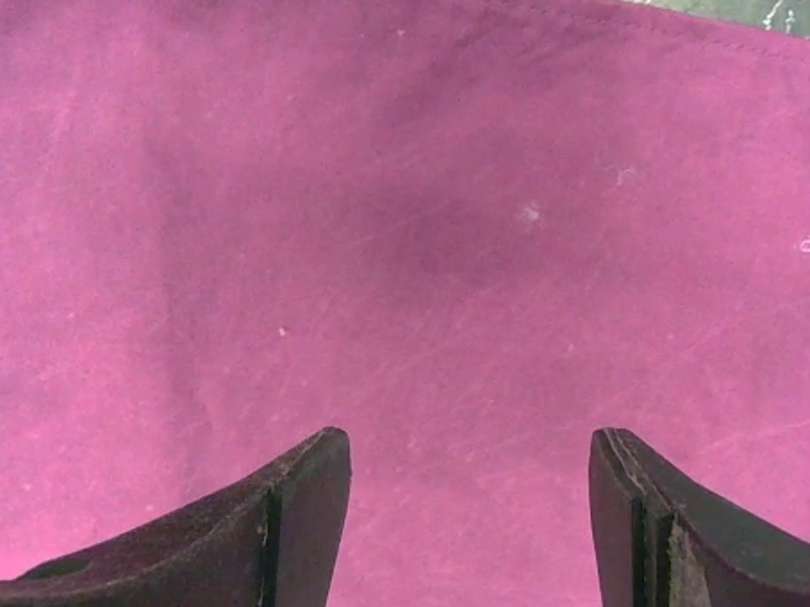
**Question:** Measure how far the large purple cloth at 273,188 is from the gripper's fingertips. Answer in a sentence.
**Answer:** The gap between the jaw tips and the large purple cloth at 273,188 is about 3.7 in.

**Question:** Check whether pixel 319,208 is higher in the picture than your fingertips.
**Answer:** Yes.

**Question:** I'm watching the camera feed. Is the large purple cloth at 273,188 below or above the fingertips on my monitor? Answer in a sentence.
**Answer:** The large purple cloth at 273,188 appears above the fingertips in the photo.

